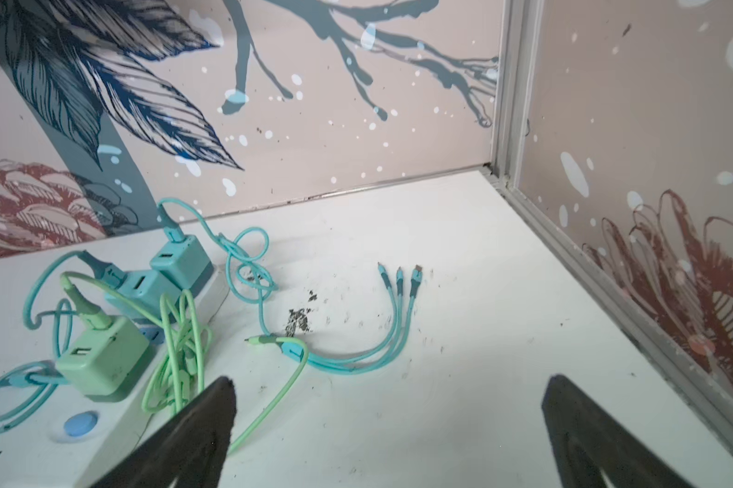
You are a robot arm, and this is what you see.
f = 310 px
Q: What's the forward offset of the teal charger plug located at <145, 285> from the fingertips along the tool axis? Report lengths in m. Reply in plain English.
A: Estimated 0.145 meters.
Q: Determine if the teal charger plug located at <145, 285> is positioned left of the end effector. Yes or no?
A: yes
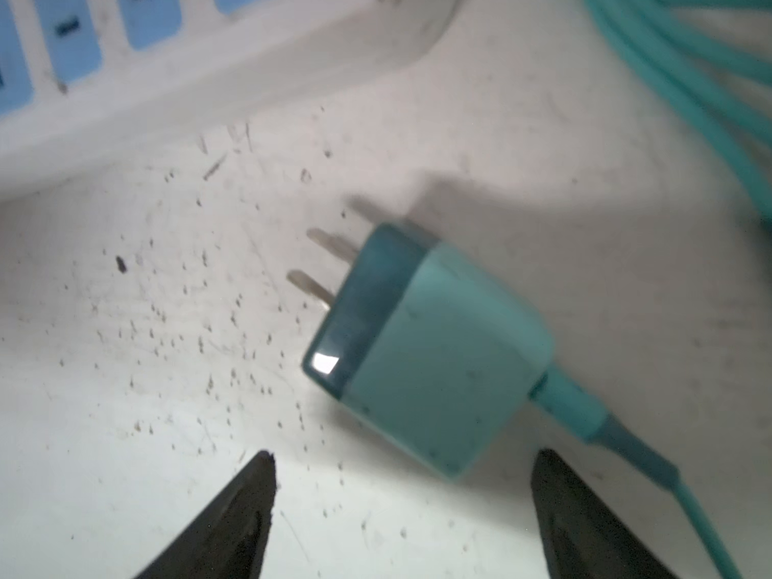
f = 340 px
Q: What's the forward offset of the white power strip from the fingertips along the tool axis? Report lengths in m. Reply in plain English.
A: Estimated 0.027 meters.
Q: Determine if the white power strip is positioned left of the end effector. Yes or no?
A: yes
